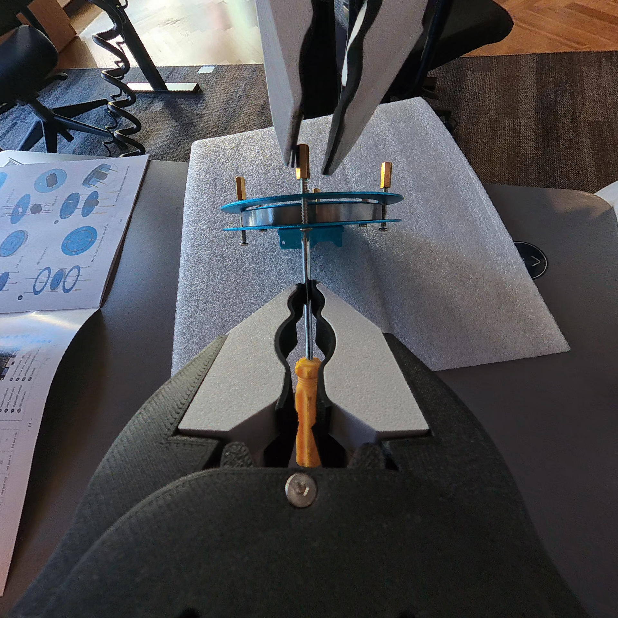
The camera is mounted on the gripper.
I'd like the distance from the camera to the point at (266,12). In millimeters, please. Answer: 96 millimeters
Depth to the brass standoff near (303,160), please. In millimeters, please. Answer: 127 millimeters
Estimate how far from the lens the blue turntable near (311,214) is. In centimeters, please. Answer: 12.5 centimeters
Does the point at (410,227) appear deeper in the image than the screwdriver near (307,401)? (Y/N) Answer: Y
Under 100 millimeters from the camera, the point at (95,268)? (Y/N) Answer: N
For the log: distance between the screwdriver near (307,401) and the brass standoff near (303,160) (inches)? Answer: 5.0 inches
